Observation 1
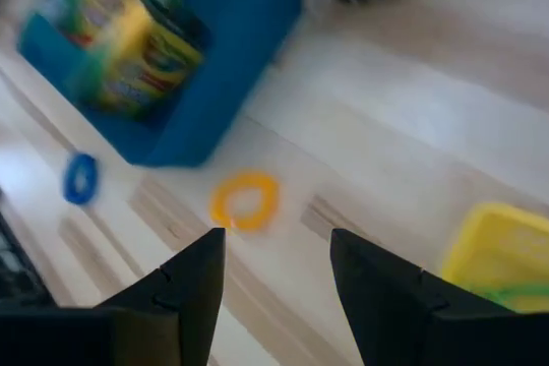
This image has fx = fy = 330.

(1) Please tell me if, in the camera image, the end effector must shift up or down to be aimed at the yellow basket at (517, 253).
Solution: down
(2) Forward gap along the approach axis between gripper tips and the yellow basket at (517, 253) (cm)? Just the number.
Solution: 5.1
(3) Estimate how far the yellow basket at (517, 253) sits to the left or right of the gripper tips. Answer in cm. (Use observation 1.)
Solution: 13.0 right
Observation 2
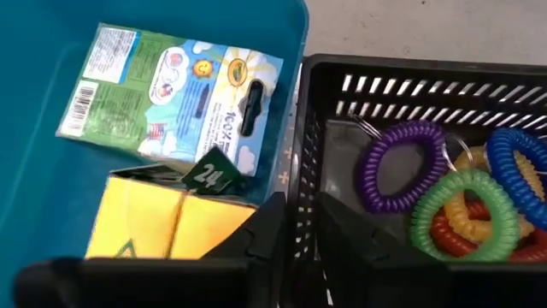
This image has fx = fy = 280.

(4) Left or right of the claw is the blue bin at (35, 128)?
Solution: left
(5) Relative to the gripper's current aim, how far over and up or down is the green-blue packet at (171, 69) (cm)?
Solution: 6.7 left, 4.6 up
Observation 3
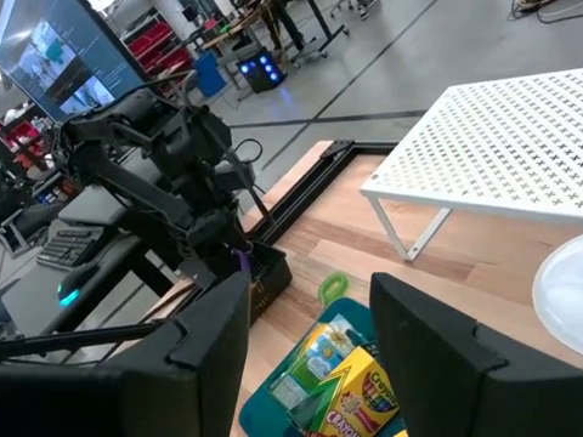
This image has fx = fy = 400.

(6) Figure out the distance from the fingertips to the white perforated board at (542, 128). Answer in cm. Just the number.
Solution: 39.6
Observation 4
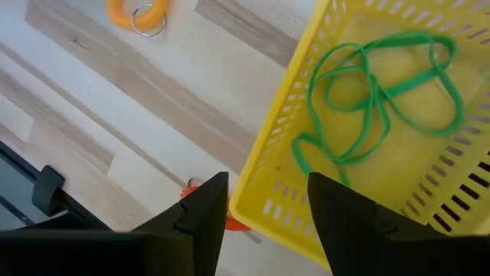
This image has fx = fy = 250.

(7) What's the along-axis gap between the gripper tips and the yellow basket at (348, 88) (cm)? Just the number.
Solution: 7.2
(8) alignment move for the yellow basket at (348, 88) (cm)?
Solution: 5.8 right, 2.9 up
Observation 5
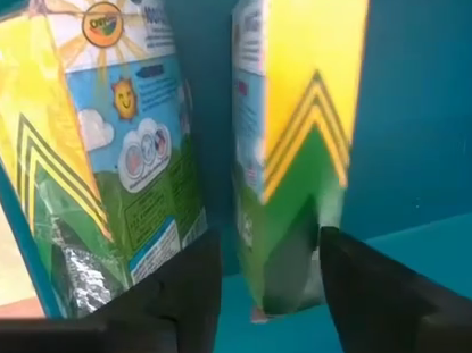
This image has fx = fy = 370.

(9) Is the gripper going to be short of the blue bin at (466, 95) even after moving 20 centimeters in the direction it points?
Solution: No
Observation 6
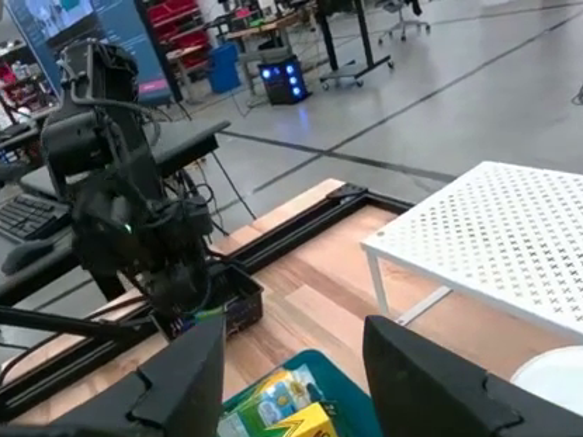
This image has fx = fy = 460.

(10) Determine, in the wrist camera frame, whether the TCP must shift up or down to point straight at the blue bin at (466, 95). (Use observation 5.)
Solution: up
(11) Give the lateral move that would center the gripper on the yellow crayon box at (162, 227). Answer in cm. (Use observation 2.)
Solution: 4.8 left
